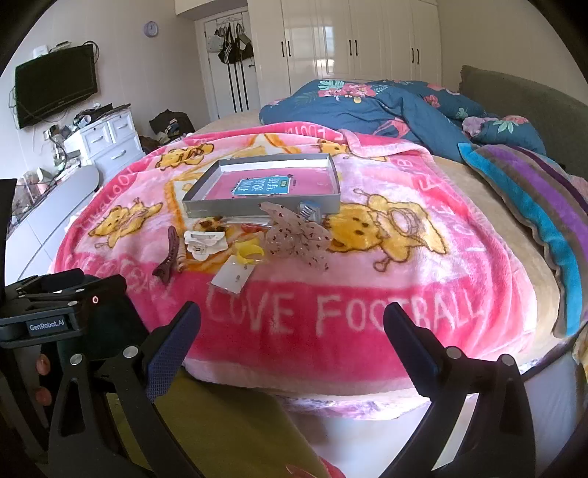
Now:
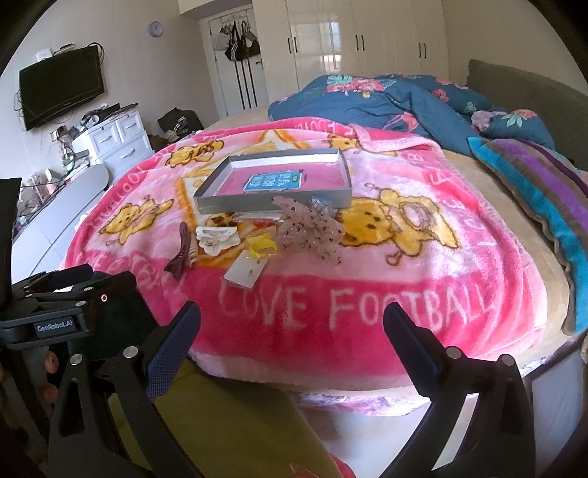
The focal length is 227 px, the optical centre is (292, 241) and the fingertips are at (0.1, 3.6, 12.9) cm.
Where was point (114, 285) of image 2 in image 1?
[105, 287]
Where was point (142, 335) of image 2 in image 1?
[134, 338]
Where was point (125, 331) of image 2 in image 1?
[116, 334]
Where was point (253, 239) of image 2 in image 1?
[240, 244]
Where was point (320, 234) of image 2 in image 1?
[307, 240]
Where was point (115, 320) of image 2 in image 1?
[106, 322]
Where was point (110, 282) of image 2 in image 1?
[101, 284]
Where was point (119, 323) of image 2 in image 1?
[110, 325]
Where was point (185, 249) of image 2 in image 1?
[173, 253]
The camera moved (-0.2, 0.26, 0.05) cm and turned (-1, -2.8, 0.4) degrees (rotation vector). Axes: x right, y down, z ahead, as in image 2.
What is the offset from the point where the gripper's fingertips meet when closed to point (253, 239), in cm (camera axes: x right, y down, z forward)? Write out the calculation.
Same point in image 1: (240, 244)
Lens distortion: small
Without the rotation = (240, 244) rotated by (1, 2.8, -0.4) degrees = (252, 240)
Shift in x = 252 - 253 = -1 px, too small to triangulate
Estimated depth ~ 31.9 cm
Right of the camera ~ -5.6 cm
Down from the camera ~ -0.4 cm
From the fingertips = (right, down, depth) - fingertips = (-5.6, -0.4, 31.9) - (0.1, 3.6, 12.9) = (-5.7, -4.0, 19.0) cm
Would closing now pinch that exact spot? no
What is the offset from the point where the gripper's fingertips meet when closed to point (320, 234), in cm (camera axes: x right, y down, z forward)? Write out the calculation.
Same point in image 1: (307, 240)
Lens distortion: small
Without the rotation = (307, 240) rotated by (1, 2.8, -0.4) degrees = (318, 236)
Shift in x = 318 - 320 = -2 px, too small to triangulate
Estimated depth ~ 26.9 cm
Right of the camera = (x - centre x) * depth / focal length = (320 - 292) * 26.9 / 227 = 3.3 cm
Down from the camera = (y - centre y) * depth / focal length = (234 - 241) * 26.9 / 227 = -0.8 cm
From the fingertips = (right, down, depth) - fingertips = (3.3, -0.8, 26.9) - (0.1, 3.6, 12.9) = (3.2, -4.4, 14.0) cm
Would closing now pinch that exact spot? no
